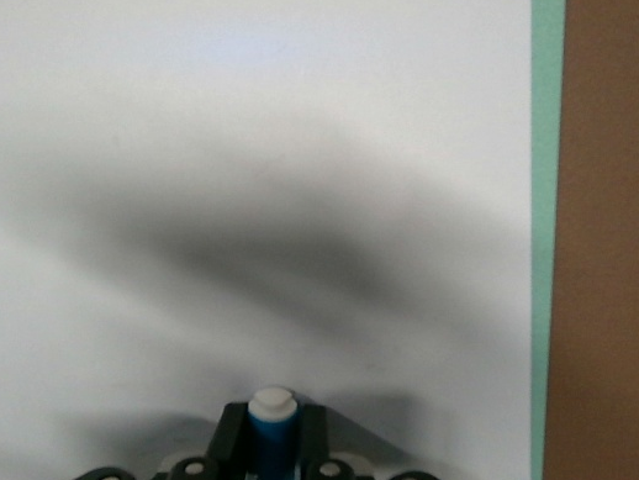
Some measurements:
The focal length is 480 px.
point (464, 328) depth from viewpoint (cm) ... 15.3
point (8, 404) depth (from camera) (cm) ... 15.3
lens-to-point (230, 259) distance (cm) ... 14.8
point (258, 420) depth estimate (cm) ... 14.2
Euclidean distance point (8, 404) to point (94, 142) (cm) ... 9.2
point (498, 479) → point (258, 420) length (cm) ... 8.6
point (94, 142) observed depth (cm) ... 14.3
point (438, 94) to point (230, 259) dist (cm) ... 8.0
